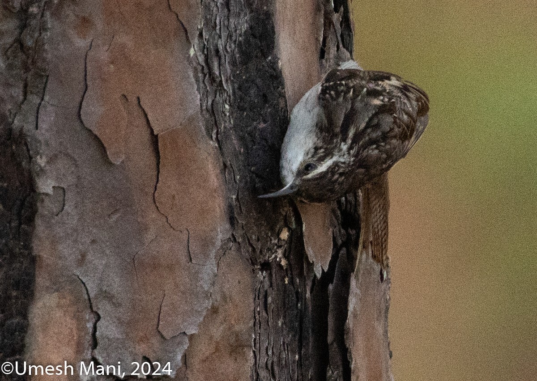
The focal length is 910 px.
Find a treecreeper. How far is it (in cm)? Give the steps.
Location: (352, 141)
Edges: (324, 202), (380, 72)
Apparent size = √((380 − 324)² + (202 − 72)²) = 142 px
True size ≈ 5.8 cm
Distance = focal length × true size ÷ apparent size = 910 × 5.8 ÷ 142 = 37.2 cm
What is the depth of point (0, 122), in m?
0.292
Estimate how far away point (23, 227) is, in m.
0.293
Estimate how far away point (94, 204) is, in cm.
29.9
